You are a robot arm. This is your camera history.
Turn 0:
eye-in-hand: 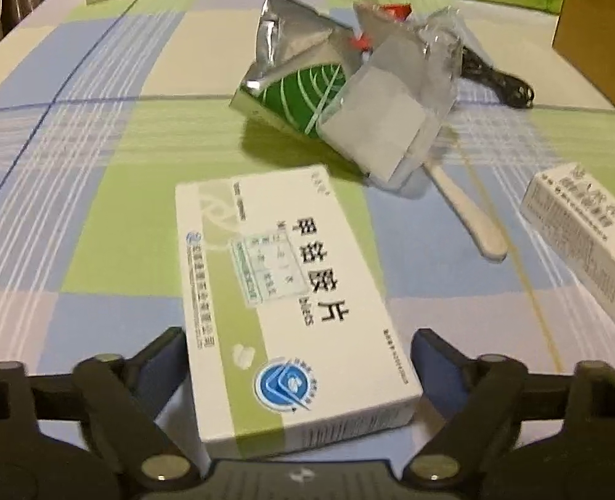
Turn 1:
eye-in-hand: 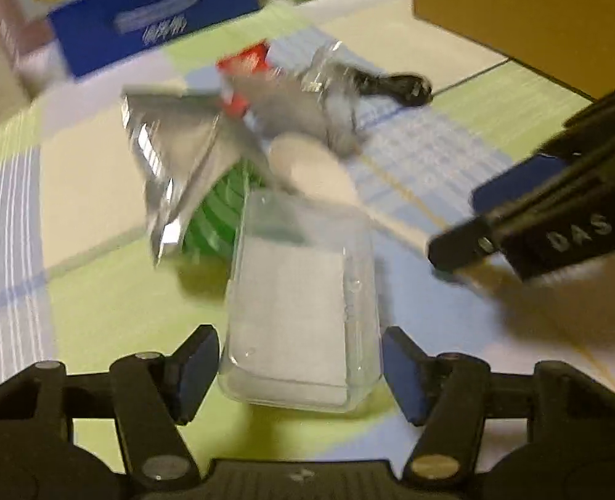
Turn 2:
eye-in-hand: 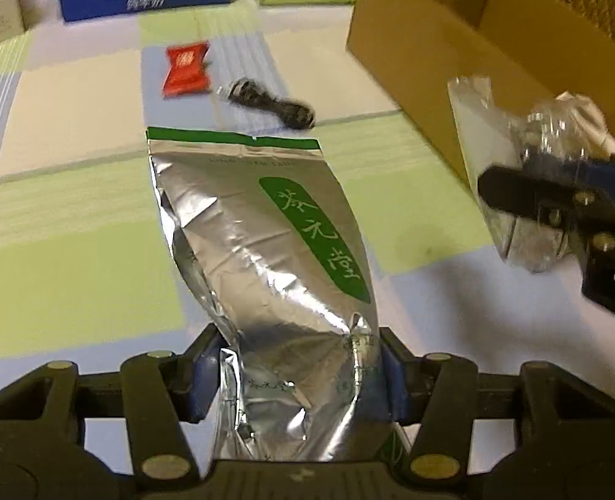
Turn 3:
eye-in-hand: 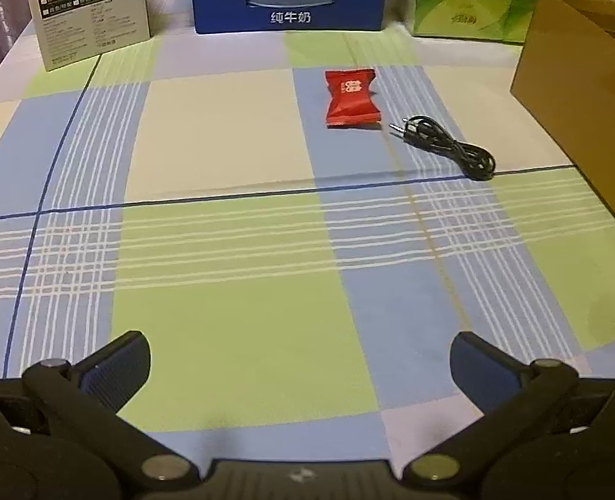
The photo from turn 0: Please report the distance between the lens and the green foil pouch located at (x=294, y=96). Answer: 24.2 cm.
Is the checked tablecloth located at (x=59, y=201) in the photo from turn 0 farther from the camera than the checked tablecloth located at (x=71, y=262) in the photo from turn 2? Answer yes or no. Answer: No.
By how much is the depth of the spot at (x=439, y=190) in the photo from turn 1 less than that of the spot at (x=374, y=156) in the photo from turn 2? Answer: 15.0 cm.
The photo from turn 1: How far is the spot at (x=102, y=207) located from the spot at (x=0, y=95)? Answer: 24.1 cm.
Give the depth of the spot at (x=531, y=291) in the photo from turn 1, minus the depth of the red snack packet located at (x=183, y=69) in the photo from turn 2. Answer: -21.4 cm.
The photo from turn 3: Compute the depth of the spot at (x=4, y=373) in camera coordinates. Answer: 23.4 cm.
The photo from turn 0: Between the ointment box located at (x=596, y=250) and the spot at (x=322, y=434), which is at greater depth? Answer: The ointment box located at (x=596, y=250).
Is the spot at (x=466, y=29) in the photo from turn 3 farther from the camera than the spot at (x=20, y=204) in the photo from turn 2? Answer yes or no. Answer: Yes.
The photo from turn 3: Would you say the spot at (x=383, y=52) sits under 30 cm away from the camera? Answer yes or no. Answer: No.
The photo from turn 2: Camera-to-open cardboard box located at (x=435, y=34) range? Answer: 36.2 cm.
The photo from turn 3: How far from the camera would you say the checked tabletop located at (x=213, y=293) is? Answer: 28.5 cm.
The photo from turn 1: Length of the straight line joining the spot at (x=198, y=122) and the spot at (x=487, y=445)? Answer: 22.7 cm.
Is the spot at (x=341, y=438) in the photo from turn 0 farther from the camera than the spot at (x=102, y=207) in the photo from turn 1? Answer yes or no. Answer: No.
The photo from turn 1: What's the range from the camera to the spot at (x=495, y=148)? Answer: 28.0 cm.
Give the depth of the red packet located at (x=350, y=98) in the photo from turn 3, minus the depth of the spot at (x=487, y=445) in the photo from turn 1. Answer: 22.8 cm.
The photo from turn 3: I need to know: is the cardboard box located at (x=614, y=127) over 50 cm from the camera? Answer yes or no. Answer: No.
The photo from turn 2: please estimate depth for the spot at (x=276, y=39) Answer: 50.8 cm.
